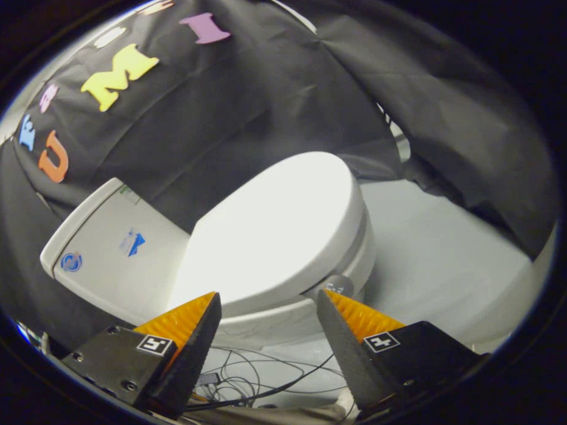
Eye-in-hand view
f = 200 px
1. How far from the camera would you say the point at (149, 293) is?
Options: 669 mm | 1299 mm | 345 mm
345 mm
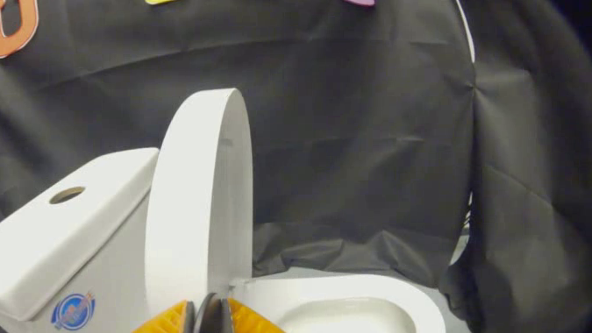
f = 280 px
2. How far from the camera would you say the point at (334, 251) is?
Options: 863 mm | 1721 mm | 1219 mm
1219 mm
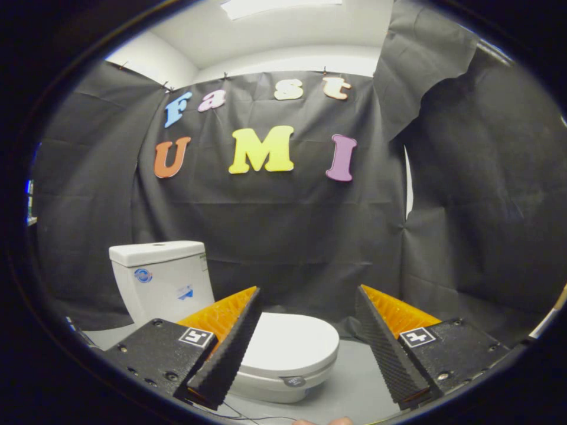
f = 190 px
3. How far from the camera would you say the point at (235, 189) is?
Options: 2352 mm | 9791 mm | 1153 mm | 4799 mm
1153 mm
